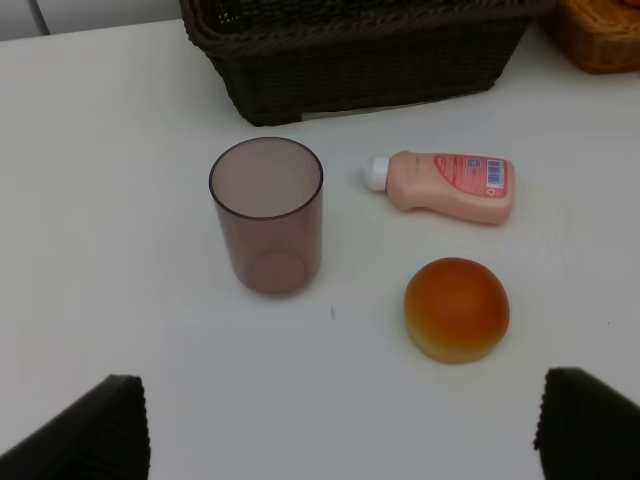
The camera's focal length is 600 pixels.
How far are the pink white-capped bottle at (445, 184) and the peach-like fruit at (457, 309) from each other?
11.4 centimeters

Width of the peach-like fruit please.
6.6 centimeters

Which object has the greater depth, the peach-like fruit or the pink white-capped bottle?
the pink white-capped bottle

